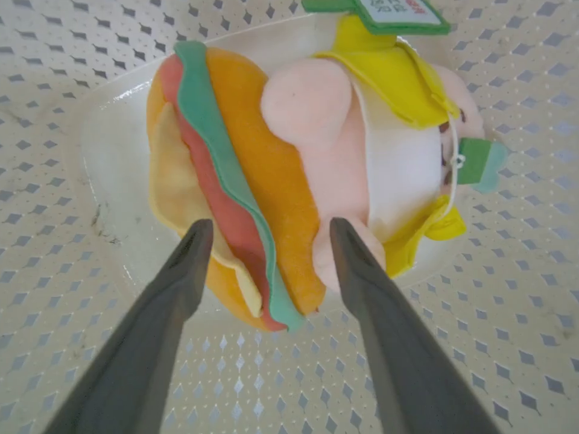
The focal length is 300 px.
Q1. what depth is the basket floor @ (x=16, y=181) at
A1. 14.7 cm

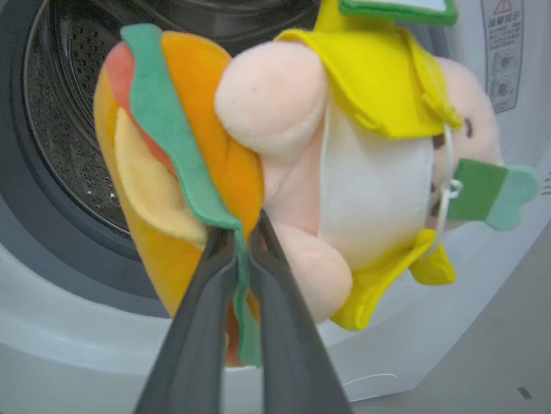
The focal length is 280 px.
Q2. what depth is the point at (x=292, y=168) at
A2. 9.3 cm

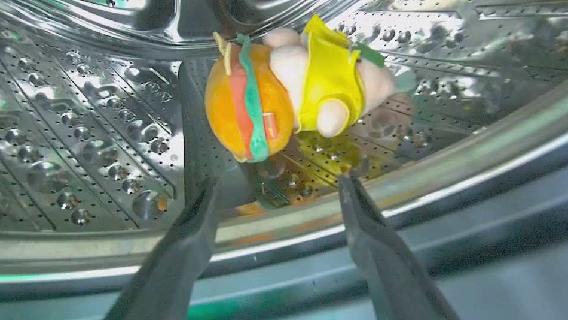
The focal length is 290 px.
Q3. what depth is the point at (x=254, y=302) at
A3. 13.1 cm

